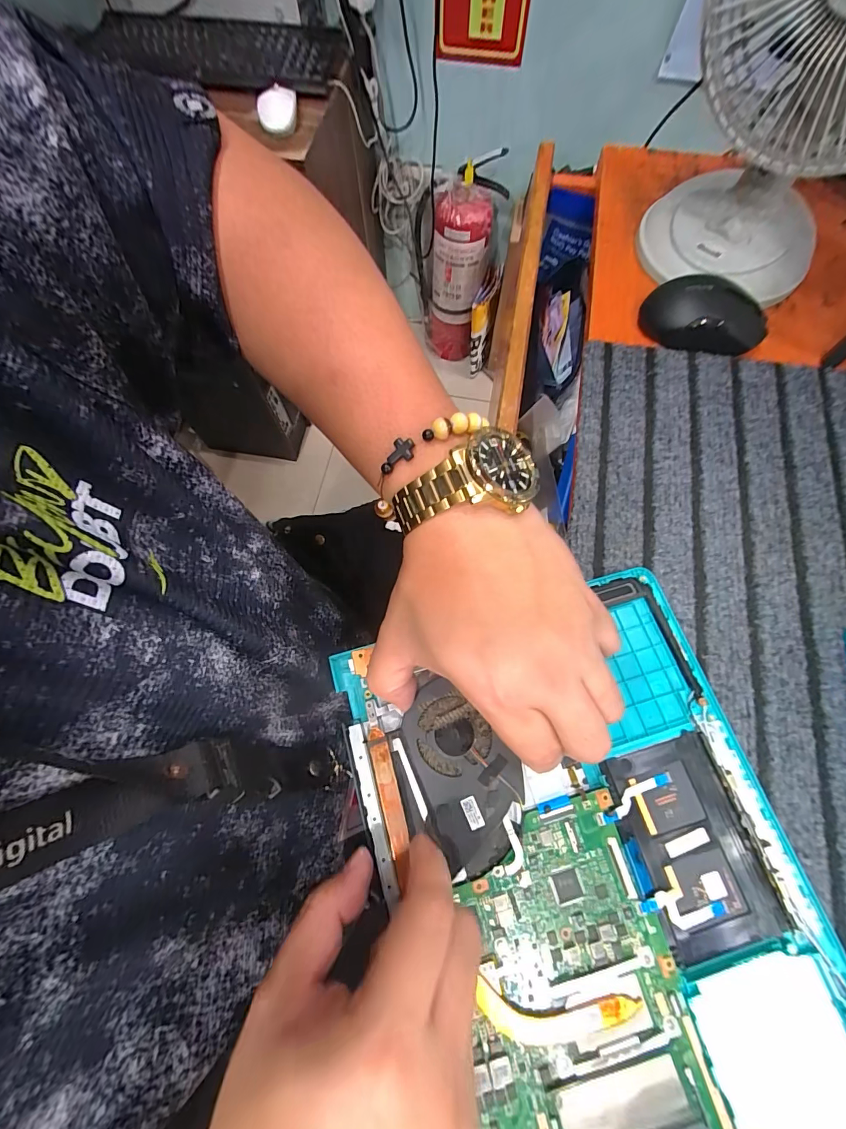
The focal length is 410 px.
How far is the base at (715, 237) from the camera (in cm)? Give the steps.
Edges: (636, 235), (817, 235)
Actual size ~ 16.3 cm
Apparent size = 817 - 636 = 181 px
Distance from the camera = focal length * actual size / apparent size = 410 * 16.3 / 181 = 36.9 cm
